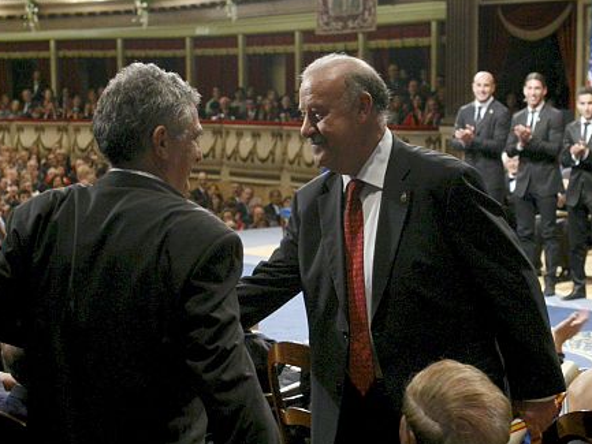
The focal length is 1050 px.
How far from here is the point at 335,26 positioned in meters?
14.8

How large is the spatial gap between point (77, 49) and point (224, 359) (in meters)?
22.6

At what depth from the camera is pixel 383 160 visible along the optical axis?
8.93ft

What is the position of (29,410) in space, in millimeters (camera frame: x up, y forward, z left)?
(-380, 2103, 538)

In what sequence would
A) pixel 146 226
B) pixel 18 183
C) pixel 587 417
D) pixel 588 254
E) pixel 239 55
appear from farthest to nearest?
pixel 239 55 → pixel 18 183 → pixel 588 254 → pixel 587 417 → pixel 146 226

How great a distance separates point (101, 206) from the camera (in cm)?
201

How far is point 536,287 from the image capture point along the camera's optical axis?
8.54 ft

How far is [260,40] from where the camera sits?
778 inches

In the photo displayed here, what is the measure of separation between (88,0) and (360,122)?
19.5 meters

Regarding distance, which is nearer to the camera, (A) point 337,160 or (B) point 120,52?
(A) point 337,160

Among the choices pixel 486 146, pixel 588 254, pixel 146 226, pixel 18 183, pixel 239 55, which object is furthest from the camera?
pixel 239 55

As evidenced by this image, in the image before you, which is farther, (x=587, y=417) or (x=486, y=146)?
(x=486, y=146)

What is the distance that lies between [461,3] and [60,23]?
1159 cm

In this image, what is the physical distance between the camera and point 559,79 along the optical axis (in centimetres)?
1270

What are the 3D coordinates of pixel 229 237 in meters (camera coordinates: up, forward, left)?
(-0.03, 1.95, 0.12)

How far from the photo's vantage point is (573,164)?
27.3ft

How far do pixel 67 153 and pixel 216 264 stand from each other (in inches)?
791

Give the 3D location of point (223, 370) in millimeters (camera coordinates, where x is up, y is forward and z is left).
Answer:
(-268, 1880, 130)

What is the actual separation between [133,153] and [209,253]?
287 mm

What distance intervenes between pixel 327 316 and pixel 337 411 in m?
0.25

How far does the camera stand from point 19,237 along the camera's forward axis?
2.03 m

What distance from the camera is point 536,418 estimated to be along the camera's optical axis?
262 centimetres

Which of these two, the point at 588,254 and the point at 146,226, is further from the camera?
the point at 588,254
